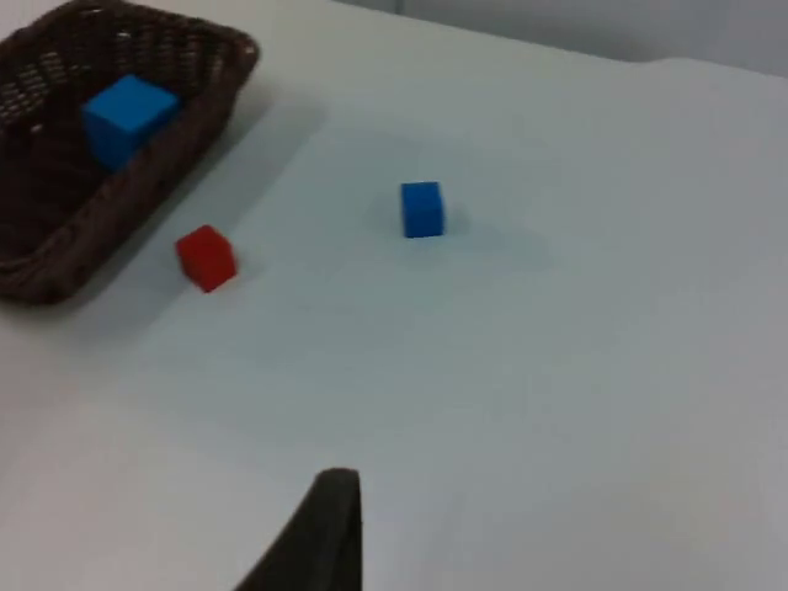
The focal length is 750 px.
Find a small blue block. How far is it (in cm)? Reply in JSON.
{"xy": [421, 209], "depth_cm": 53.3}
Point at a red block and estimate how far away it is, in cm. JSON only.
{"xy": [205, 259], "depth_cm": 50.0}
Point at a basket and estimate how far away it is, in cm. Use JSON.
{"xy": [233, 59], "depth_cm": 60.5}
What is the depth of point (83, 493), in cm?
42.1
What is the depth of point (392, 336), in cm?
49.1
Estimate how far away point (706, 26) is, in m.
0.69
